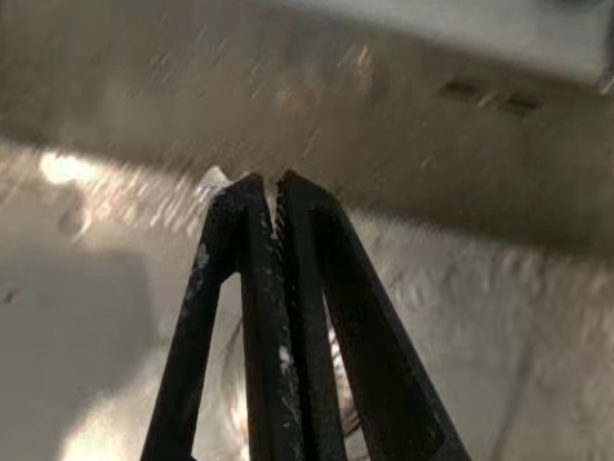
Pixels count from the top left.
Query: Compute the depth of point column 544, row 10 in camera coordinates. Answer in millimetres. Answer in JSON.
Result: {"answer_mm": 361}
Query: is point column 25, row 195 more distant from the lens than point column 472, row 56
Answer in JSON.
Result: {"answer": true}
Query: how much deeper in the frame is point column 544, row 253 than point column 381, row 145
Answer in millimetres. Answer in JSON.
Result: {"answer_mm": 153}
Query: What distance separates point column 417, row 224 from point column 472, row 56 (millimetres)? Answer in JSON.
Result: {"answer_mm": 217}
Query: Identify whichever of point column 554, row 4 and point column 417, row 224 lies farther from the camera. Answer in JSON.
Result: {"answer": "point column 417, row 224"}
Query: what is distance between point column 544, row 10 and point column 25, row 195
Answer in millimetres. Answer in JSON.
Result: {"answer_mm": 298}
